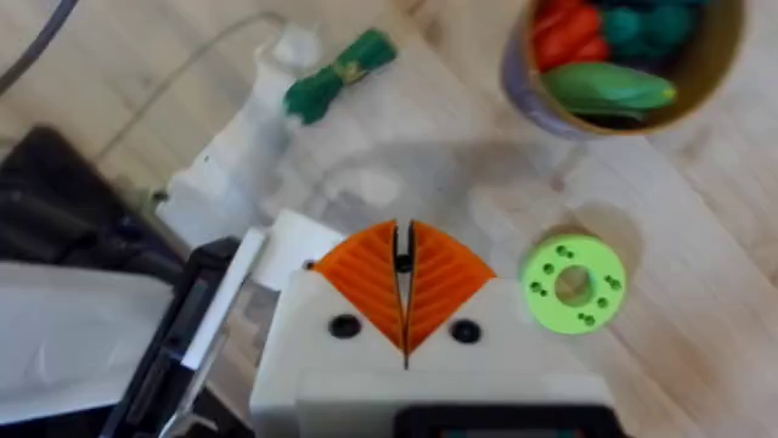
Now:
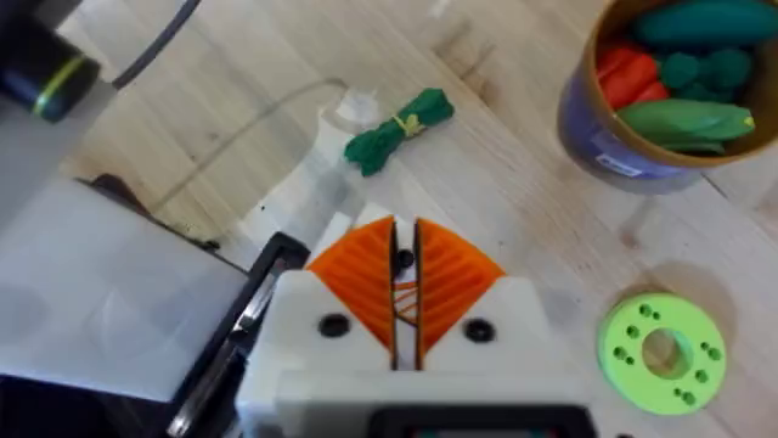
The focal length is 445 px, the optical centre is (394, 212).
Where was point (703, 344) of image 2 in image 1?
[607, 277]
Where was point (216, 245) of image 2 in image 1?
[164, 196]
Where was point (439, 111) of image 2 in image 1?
[383, 55]
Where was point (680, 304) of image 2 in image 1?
[592, 245]
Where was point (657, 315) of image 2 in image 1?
[571, 254]
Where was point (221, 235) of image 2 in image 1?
[168, 186]
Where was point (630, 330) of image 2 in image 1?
[546, 267]
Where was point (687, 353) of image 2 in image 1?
[593, 283]
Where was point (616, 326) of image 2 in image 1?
[535, 264]
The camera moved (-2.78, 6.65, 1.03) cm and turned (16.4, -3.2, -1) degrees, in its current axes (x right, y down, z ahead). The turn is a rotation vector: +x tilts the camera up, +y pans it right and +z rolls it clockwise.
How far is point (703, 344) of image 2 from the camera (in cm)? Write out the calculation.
In image 1: (607, 277)
Lens distortion: small
Corrected for the turn = (607, 277) rotated by (-16.4, 3.2, 1) degrees = (658, 426)
Shift in y = 426 - 344 = 82 px
Pixels from centre = 426 - 212 = 214 px
Depth = (focal length · move down - pixels from centre · move ahead) / shift = (445 · 6.65 - 214 · 1.03) / 82 = (2959.25 - 220.42) / 82 = 2738.83 / 82 = 33.4 cm
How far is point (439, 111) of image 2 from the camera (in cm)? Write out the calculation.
In image 1: (383, 55)
Lens distortion: small
Corrected for the turn = (383, 55) rotated by (-16.4, 3.2, 1) degrees = (409, 188)
Shift in y = 188 - 111 = 77 px
Pixels from centre = 188 - 212 = -24 px
Depth = (focal length · move down - pixels from centre · move ahead) / shift = (445 · 6.65 - (-24) · 1.03) / 77 = (2959.25 - (-24.72)) / 77 = 2983.97 / 77 = 38.8 cm
